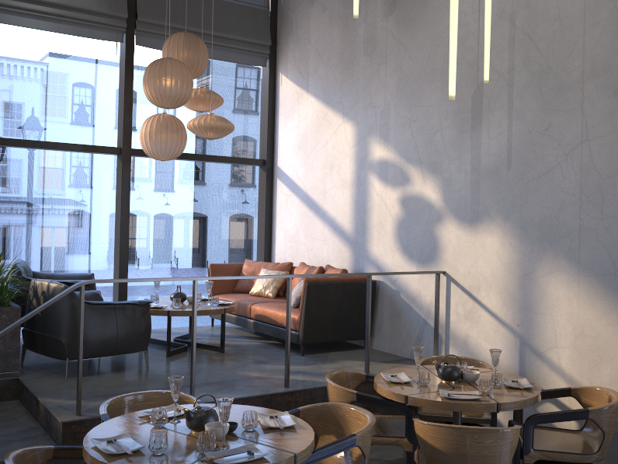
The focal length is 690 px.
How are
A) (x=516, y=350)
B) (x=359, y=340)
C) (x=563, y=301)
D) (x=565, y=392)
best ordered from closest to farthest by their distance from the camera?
(x=565, y=392), (x=563, y=301), (x=516, y=350), (x=359, y=340)

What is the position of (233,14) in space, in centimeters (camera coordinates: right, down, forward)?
(-92, -265, 837)

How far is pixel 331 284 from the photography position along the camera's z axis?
6.52 metres

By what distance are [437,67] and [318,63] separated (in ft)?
6.66

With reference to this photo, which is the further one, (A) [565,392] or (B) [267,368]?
(B) [267,368]

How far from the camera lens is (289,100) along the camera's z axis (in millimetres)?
8407

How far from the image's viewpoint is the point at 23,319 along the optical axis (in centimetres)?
423

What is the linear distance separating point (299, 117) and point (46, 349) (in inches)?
159

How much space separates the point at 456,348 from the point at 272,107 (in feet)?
13.6

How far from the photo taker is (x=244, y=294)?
26.1 ft

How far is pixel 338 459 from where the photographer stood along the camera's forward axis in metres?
3.89

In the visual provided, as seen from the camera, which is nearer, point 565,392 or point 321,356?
point 565,392

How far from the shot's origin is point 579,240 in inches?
194

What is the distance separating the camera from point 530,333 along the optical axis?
528 cm

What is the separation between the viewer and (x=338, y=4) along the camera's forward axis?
755cm

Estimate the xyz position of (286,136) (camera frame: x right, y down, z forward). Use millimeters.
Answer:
(-270, -1174, 8454)

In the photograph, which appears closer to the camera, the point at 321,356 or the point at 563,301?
the point at 563,301

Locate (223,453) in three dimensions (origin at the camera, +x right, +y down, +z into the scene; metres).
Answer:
(-0.37, 0.98, 3.08)

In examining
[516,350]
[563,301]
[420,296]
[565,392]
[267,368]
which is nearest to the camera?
[565,392]

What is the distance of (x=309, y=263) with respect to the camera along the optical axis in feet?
26.2

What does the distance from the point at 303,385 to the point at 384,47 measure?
3.49 meters

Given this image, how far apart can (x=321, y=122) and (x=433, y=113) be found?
188cm

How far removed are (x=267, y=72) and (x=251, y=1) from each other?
0.88 meters
